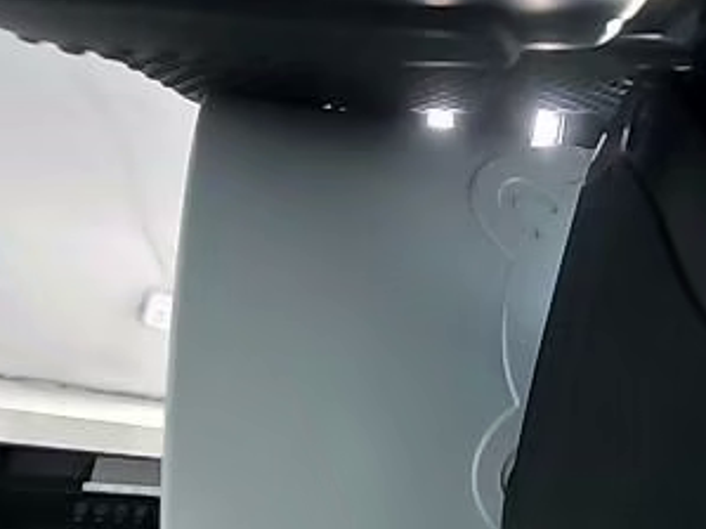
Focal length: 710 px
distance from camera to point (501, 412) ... 92 millimeters
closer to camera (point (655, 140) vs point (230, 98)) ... point (655, 140)
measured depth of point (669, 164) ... 57 millimeters
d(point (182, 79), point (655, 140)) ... 59 millimeters
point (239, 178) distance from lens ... 96 millimeters
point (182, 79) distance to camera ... 92 millimeters
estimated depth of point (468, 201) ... 100 millimeters
